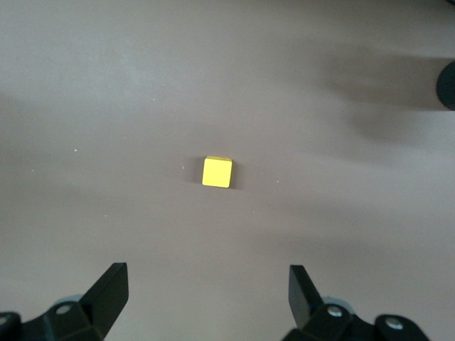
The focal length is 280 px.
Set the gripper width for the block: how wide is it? About 0.05 meters.
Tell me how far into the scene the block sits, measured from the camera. Depth: 0.50 meters.
